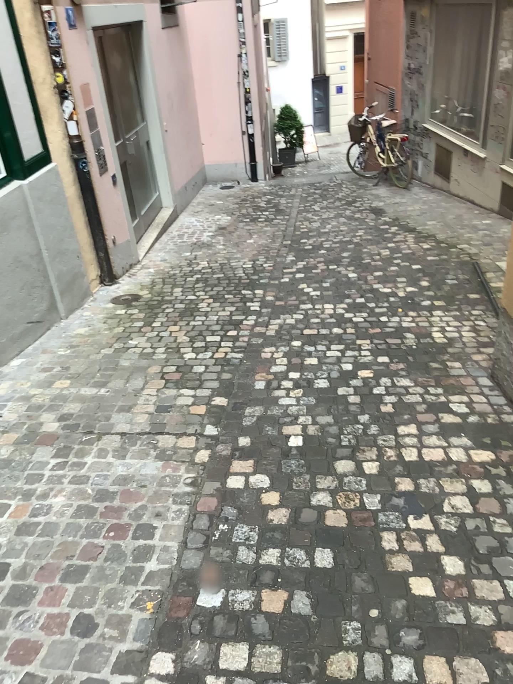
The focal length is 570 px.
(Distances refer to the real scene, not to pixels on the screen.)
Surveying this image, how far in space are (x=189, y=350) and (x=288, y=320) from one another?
80 centimetres

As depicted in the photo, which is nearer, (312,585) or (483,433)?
(312,585)

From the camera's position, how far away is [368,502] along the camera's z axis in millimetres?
2291

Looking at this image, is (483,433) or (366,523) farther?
(483,433)

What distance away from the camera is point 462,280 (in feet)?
15.7

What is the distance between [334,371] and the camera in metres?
3.37

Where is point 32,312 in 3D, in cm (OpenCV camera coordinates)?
(-155, -15, 396)

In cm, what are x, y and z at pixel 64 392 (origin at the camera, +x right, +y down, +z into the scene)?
(-109, 33, 325)

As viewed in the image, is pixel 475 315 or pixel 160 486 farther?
pixel 475 315

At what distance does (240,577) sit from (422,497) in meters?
0.81

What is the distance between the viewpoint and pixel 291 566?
2014mm

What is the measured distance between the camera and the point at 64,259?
14.5 feet

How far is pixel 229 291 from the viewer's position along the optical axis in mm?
4816

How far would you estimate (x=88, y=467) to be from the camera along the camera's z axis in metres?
2.60

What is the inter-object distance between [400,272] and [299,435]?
2.64m

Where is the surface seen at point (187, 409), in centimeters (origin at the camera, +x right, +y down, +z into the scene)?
(-37, 40, 306)

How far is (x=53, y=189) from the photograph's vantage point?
168 inches

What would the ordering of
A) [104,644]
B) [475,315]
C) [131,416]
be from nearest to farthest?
[104,644]
[131,416]
[475,315]

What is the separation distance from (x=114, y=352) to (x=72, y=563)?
184cm

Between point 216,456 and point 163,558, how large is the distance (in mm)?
645

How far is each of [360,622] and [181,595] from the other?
0.59m

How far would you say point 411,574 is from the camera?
76.6 inches

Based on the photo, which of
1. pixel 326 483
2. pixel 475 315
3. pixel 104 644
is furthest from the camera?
pixel 475 315
